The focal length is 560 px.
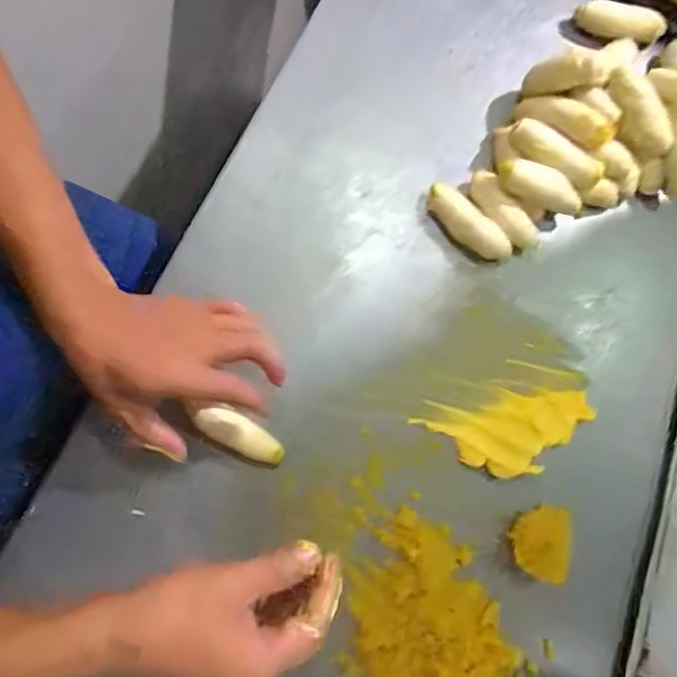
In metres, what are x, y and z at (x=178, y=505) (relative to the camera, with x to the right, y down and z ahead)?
(-0.147, 0.153, 0.518)

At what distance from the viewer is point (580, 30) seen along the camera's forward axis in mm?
594

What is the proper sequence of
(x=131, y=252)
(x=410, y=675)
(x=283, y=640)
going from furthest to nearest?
(x=131, y=252) > (x=410, y=675) > (x=283, y=640)

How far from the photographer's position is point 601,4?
1.894 ft

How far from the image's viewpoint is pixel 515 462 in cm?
51.2

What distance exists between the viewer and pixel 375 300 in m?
0.556

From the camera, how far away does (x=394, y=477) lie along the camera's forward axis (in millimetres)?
521

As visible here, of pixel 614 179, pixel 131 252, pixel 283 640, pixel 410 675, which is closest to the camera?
pixel 283 640

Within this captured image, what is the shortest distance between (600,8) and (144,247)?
0.545m

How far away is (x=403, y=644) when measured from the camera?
1.599ft

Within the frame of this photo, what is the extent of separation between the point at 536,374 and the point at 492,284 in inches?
3.85

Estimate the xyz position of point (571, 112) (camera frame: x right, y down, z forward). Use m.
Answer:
(0.216, -0.210, 0.523)

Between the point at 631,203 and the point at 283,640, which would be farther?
the point at 631,203

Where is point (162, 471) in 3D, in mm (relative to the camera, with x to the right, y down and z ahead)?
(-163, 123, 521)

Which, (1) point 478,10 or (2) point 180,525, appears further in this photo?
(1) point 478,10

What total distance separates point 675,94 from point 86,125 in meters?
0.705

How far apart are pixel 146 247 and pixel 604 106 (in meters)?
0.491

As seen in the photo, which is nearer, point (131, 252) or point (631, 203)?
point (631, 203)

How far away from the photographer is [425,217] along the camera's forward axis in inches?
22.12

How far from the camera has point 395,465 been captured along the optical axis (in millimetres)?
523

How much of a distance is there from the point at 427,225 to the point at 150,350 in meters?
0.294

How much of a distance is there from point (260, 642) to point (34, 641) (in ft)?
0.401

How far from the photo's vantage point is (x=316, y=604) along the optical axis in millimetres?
374
